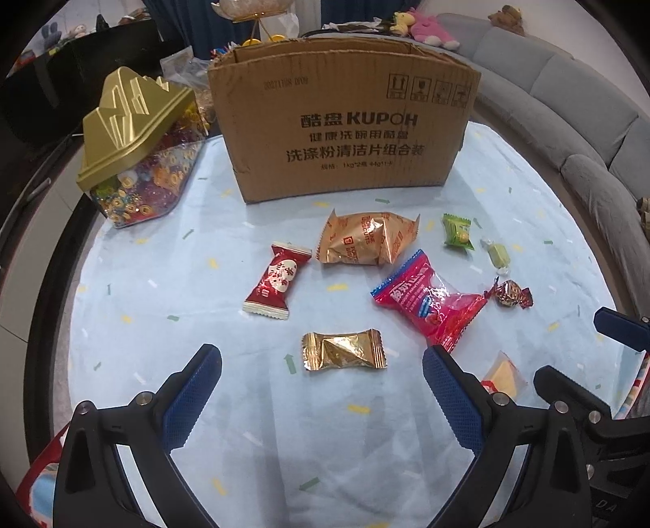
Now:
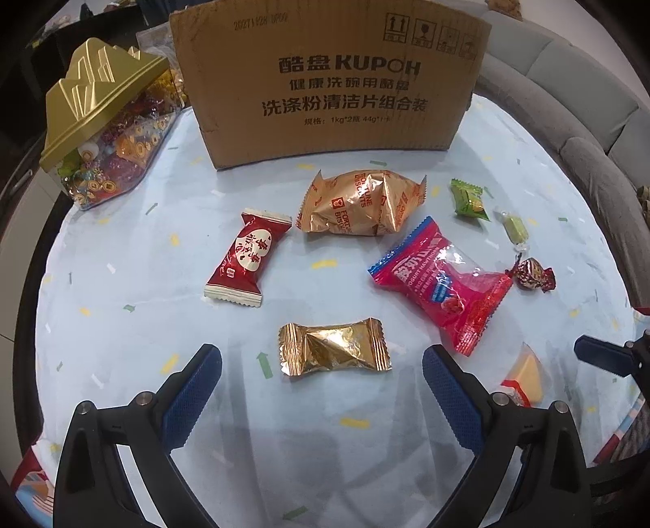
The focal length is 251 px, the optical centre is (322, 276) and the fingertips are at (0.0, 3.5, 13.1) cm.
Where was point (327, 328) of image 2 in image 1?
[339, 336]
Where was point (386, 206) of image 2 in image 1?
[385, 244]
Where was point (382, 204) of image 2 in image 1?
[381, 242]
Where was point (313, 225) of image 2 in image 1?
[329, 257]
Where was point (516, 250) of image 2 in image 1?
[497, 274]
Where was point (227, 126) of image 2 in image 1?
[257, 169]
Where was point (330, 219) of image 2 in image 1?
[342, 252]
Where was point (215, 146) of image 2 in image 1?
[246, 185]
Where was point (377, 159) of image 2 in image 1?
[381, 197]
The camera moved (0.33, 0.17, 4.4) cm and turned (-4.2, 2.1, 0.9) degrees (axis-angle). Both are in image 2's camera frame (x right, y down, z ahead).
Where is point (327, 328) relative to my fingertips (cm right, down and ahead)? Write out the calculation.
In image 1: (339, 336)
Lens distortion: small
Without the rotation = (339, 336) rotated by (4.2, -2.1, -0.9) degrees = (330, 317)
Parallax in y = 317 - 328 = -11 px
Pixels from centre = 317 - 276 = 41 px
Depth = (focal length * move down - pixels from centre * move ahead) / parallax = (251 * 0.17 - 41 * 4.4) / (-11) = (42.67 - 180.4) / (-11) = -137.73 / (-11) = 12.5 cm
Right of the camera = (x - centre x) * depth / focal length = (327 - 322) * 12.5 / 251 = 0.2 cm
Down from the camera = (y - centre y) * depth / focal length = (328 - 276) * 12.5 / 251 = 2.6 cm
From the fingertips = (right, down, depth) - fingertips = (0.2, 2.6, 12.5) - (0.0, 3.5, 13.1) = (0.2, -0.9, -0.6) cm
Between the fingers? yes
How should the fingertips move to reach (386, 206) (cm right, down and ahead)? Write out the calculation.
In image 1: (385, 244)
Lens distortion: too large to triangulate
Depth ~ 12.9 cm
Right of the camera ~ 3.5 cm
Down from the camera ~ -3.8 cm
From the fingertips = (right, down, depth) - fingertips = (3.5, -3.8, 12.9) - (0.0, 3.5, 13.1) = (3.5, -7.3, -0.2) cm
Between the fingers? no
